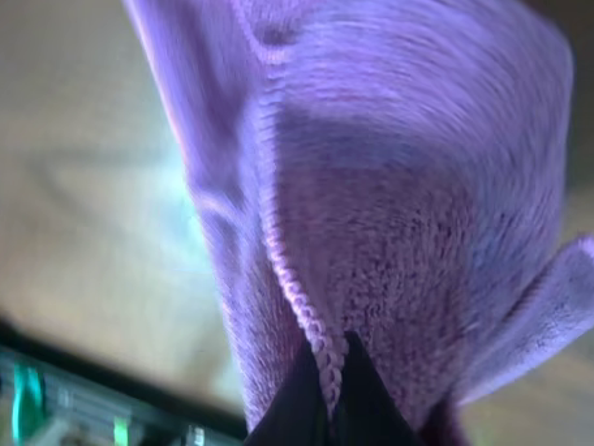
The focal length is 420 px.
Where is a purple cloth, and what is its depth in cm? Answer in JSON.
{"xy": [366, 93], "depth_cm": 18.1}
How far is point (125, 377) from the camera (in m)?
0.338
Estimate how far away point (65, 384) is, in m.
0.334
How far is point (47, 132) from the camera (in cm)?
24.8
